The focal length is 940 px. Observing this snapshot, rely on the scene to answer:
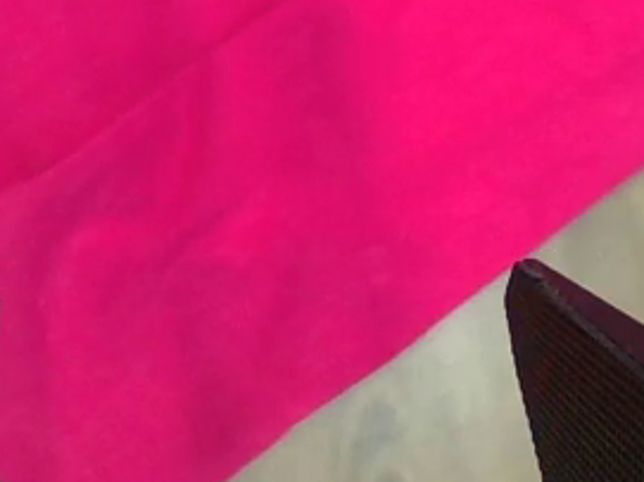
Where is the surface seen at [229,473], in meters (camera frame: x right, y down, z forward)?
(-0.025, 0.061, 0.251)

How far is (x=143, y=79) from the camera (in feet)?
0.762

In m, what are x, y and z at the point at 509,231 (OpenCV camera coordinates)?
(0.049, -0.003, 0.248)

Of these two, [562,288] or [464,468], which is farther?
[464,468]

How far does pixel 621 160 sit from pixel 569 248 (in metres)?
0.027

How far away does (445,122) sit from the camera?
241 mm

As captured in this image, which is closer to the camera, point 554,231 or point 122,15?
point 122,15

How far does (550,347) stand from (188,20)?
0.456 ft

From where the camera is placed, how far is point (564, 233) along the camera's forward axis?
25.4 cm

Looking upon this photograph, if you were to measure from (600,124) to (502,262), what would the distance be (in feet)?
0.144

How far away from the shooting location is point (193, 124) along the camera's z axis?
0.770ft

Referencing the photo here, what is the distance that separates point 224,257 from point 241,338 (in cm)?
2.2

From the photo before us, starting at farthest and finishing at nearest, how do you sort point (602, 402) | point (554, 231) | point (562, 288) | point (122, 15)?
point (554, 231)
point (122, 15)
point (562, 288)
point (602, 402)

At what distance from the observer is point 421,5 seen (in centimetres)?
23.6

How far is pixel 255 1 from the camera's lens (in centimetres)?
23.2

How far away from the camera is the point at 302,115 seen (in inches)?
9.40

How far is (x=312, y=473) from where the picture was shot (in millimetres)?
259

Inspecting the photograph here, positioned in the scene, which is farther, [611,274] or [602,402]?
[611,274]

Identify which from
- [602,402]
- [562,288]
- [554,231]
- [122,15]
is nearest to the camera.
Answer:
[602,402]

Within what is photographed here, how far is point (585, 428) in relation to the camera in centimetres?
11.6

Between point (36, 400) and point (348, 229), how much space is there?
0.300 feet

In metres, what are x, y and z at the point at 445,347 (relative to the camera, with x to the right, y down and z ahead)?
(0.033, 0.028, 0.256)

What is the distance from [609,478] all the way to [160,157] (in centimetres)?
15.4
